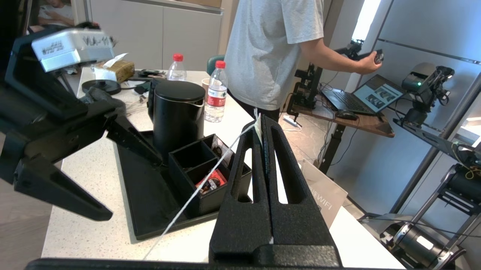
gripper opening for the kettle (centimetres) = 12
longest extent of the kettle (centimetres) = 17
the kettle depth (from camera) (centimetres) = 55
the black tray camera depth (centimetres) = 50
